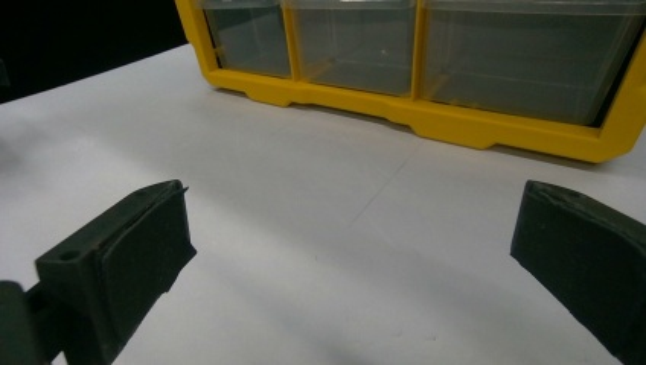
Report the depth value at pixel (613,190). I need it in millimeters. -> around 194 mm
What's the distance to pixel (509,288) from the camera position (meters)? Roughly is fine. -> around 0.15 m
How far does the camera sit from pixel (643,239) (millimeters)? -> around 61 mm
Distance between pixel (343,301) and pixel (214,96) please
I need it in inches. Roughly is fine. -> around 12 in
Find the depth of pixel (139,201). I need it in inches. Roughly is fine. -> around 3 in
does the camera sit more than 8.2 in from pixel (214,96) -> yep
